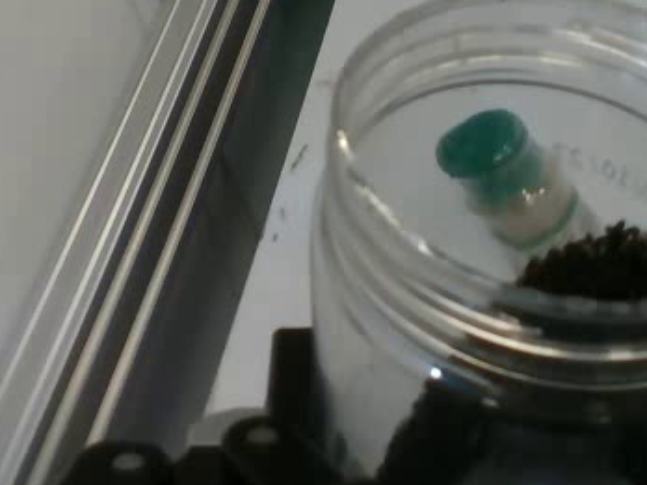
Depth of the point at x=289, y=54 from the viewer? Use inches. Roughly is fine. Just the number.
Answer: 41
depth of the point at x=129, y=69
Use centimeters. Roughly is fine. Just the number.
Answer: 84
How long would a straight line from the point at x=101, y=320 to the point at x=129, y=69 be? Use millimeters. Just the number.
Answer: 245
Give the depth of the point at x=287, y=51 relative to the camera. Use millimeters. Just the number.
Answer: 1034
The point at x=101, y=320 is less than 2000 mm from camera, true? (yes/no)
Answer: yes
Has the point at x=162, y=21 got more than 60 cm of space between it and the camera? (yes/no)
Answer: yes
